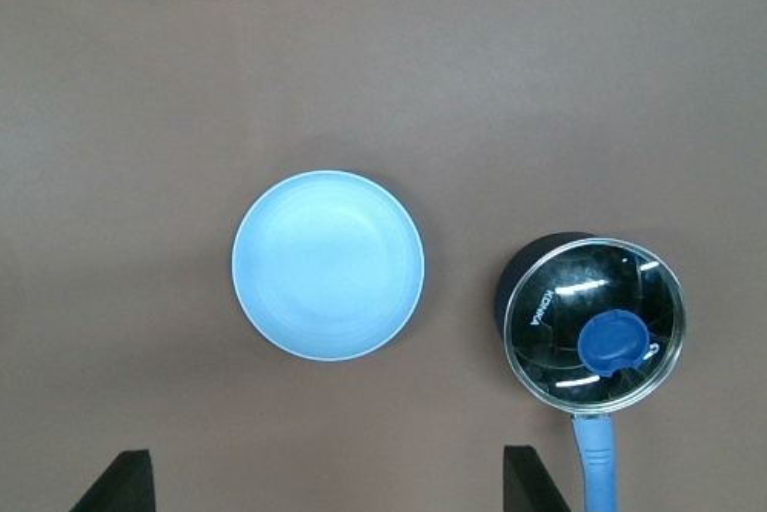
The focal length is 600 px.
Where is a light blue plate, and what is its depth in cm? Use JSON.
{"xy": [326, 266], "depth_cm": 64.0}
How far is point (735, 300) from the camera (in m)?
0.634
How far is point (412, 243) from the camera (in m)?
0.628
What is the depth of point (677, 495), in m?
0.670
